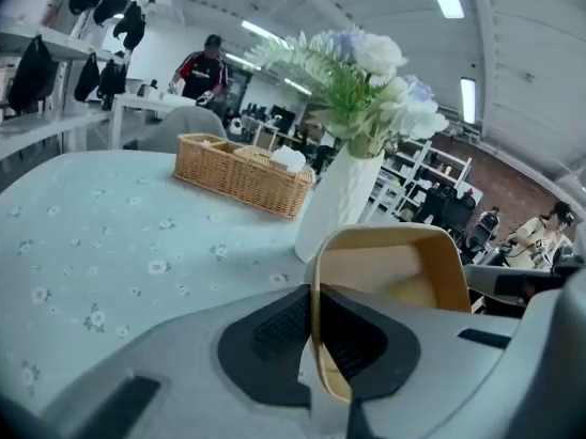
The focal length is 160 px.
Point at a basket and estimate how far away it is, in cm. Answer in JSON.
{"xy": [243, 173], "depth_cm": 30.4}
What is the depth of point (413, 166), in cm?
331.6
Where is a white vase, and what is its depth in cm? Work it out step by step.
Position in the image: (338, 202)
Edge pixels: (315, 191), (359, 214)
Span in the image = √((359 − 315)² + (214 − 191)²) = 50 px
Real span ≈ 6.9 cm
Distance = focal length × real span ÷ span in the image = 160 × 6.9 ÷ 50 = 22.1 cm
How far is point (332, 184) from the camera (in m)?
0.205
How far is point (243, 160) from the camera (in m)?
0.291
